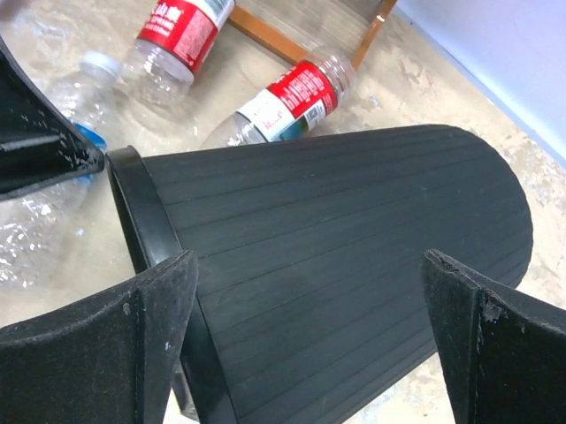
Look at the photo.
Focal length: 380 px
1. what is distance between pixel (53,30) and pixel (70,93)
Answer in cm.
roughly 11.5 centimetres
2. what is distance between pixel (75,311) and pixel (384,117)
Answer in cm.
roughly 45.5 centimetres
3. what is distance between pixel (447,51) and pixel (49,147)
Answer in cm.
roughly 52.7 centimetres
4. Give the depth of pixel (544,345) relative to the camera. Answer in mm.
About 67 millimetres.
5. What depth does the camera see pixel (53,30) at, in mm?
I'd say 407 millimetres.
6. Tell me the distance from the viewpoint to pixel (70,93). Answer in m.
Depth: 0.345 metres.
